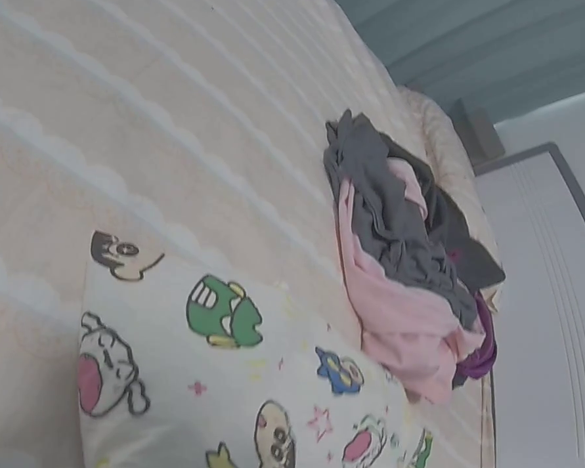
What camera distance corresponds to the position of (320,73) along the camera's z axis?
55.7 cm

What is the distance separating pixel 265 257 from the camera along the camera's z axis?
0.266 meters

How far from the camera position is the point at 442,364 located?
353 millimetres

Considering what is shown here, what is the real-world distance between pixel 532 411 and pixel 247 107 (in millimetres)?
958

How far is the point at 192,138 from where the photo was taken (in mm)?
252

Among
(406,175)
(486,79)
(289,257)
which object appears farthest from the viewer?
(486,79)

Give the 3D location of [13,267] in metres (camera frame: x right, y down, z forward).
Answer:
(-0.123, 0.008, 0.121)

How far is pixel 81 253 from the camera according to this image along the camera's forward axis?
15.3 cm

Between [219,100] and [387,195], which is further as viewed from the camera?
[387,195]

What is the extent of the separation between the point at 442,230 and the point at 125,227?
1.526 ft

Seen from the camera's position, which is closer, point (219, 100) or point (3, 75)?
point (3, 75)

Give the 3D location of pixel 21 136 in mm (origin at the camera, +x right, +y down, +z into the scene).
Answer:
(-136, -60, 148)

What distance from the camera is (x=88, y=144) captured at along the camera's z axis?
0.179m

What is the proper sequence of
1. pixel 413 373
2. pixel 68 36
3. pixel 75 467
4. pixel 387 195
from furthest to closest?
pixel 387 195
pixel 413 373
pixel 68 36
pixel 75 467

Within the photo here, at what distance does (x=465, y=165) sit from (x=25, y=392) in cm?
128.6

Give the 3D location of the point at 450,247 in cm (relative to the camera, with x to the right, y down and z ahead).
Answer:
(23.4, 1.1, 49.7)

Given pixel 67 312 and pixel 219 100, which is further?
pixel 219 100

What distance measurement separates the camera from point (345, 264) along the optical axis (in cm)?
35.3

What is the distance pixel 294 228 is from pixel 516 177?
1301 mm

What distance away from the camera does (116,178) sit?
0.186 m

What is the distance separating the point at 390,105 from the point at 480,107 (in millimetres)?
1003

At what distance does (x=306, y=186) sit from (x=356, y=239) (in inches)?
2.97

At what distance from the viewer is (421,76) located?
1.532 metres
